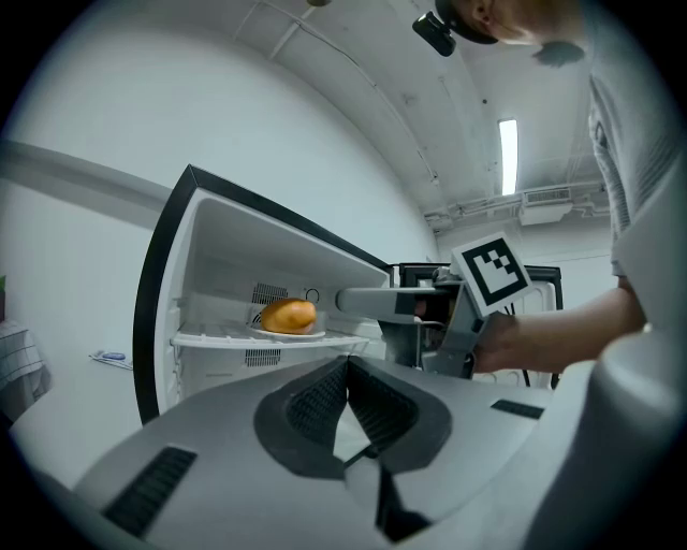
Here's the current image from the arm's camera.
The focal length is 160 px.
- Tell which is farther away: the spot at pixel (422, 379) or the spot at pixel (449, 232). Reply in plain English.
- My answer is the spot at pixel (449, 232).
- From the camera, how far is the spot at pixel (449, 292)? Reply in plain English.
- Depth: 12.8 centimeters.
- Where along the depth axis is the spot at pixel (320, 128), counting from the camera? Reply in plain English.
- About 110.7 centimeters from the camera.
- Give me the depth of the spot at pixel (396, 299). Reply in plain English.
- 13.9 centimeters or so.
- Who is nearer to the camera, the spot at pixel (400, 207) or the spot at pixel (302, 159)? Reply in plain English.
- Looks like the spot at pixel (302, 159).
